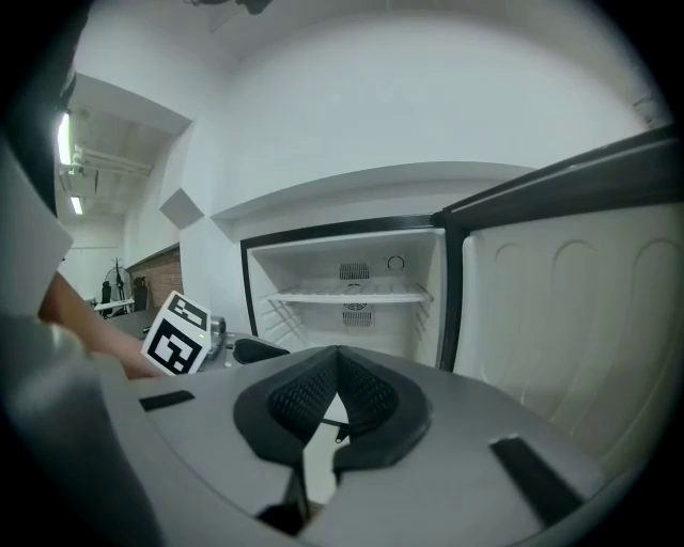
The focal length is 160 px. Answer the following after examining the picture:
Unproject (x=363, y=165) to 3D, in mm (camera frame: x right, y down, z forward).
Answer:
(77, -360, 495)

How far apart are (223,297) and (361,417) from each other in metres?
1.050

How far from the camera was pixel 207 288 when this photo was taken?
0.760 m

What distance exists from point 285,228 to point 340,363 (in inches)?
31.13

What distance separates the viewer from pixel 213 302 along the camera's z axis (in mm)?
772

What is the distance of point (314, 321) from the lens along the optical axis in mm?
533

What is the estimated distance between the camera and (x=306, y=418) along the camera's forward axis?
0.071 m

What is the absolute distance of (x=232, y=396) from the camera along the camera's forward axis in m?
0.048

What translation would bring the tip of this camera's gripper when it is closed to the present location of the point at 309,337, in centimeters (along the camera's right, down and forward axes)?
(-10.7, 18.7, 43.8)

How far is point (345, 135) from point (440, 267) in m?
0.587

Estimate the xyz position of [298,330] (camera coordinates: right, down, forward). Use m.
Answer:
(-0.138, 0.197, 0.495)

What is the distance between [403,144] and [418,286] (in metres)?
0.476

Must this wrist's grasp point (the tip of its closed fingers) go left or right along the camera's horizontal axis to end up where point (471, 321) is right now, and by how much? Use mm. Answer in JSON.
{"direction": "right", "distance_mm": 152}

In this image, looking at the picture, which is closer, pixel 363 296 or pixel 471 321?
pixel 471 321

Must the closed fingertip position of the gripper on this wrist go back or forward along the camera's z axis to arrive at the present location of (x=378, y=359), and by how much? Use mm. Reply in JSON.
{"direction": "back", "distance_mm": 20}

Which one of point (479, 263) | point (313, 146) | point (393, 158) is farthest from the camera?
point (313, 146)

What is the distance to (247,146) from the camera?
63.1 cm

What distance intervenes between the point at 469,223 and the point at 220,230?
111.8 centimetres

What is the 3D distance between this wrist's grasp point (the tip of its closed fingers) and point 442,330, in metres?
0.210

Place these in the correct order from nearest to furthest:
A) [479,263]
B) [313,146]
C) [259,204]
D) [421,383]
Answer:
1. [421,383]
2. [479,263]
3. [313,146]
4. [259,204]

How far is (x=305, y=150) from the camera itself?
1.801 ft

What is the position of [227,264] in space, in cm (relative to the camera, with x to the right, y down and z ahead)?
(-70.1, -3.3, 87.1)

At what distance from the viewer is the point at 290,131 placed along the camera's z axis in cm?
56.0

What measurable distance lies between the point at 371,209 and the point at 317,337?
54.7cm

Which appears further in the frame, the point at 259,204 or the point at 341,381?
the point at 259,204

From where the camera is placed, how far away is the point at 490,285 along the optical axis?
12.8 cm
